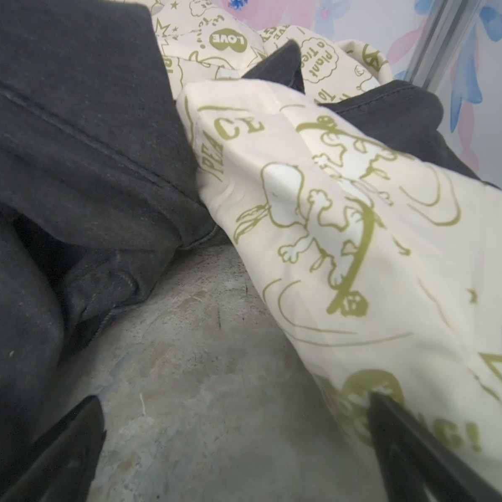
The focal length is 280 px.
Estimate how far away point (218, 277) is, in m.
0.198
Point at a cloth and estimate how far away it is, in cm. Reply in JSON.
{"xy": [449, 297], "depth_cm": 8.5}
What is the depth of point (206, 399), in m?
0.153
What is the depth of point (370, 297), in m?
0.087
